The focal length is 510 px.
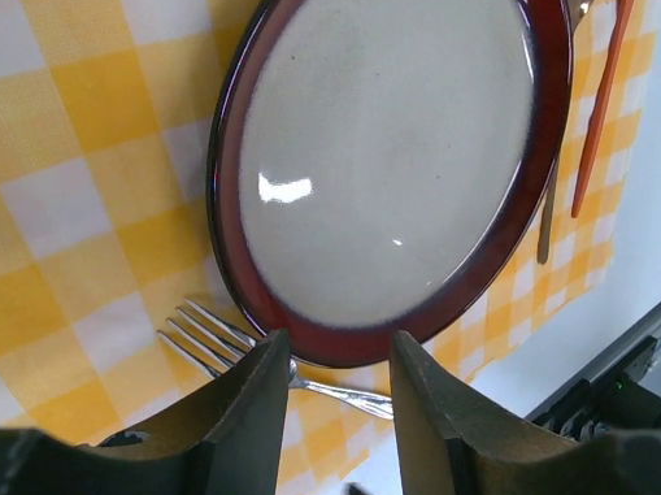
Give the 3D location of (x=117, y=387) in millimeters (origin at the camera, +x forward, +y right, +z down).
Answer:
(197, -83, 55)

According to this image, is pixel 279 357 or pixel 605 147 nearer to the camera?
pixel 279 357

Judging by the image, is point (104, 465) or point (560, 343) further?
point (560, 343)

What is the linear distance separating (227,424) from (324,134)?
14.3 centimetres

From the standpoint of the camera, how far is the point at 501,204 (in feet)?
0.95

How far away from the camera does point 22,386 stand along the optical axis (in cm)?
17.4

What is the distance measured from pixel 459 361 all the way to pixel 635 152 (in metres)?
0.22

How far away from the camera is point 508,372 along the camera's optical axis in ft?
1.35

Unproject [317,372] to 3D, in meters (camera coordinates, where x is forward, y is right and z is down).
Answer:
(0.263, -0.007, 0.065)

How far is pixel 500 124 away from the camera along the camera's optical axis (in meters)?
0.26

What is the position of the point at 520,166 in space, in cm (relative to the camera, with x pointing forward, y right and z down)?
(28.5, 10.6, -4.5)

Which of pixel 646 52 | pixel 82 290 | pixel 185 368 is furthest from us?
pixel 646 52

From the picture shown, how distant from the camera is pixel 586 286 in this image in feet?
1.40

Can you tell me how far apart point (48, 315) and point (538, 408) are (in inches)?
18.41

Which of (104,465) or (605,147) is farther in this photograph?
(605,147)

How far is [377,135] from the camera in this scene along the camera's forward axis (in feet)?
0.72

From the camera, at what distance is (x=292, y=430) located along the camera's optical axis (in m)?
0.27

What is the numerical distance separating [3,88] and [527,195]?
248 millimetres

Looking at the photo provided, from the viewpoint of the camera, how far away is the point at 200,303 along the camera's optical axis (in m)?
0.21

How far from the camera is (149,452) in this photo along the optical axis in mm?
62

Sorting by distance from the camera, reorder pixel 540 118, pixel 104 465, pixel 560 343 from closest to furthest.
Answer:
pixel 104 465 < pixel 540 118 < pixel 560 343

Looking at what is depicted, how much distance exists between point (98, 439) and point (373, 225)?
14.7 cm

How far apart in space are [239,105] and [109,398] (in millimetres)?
122
